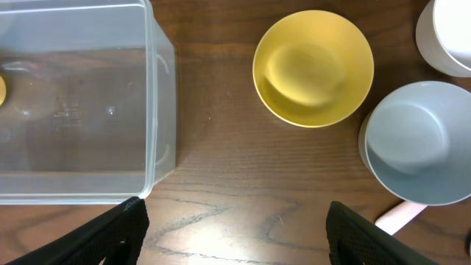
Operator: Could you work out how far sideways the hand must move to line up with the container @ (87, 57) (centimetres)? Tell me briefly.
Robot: Probably 19.2 centimetres to the left.
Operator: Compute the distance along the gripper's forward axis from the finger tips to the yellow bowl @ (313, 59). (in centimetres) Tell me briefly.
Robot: Around 22.0 centimetres to go.
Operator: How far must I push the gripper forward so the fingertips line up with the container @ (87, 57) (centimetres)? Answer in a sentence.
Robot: It's 24.7 centimetres.
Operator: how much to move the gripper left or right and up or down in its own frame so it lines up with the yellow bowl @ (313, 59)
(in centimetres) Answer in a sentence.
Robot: Go 9.3 centimetres to the right and 3.1 centimetres up.
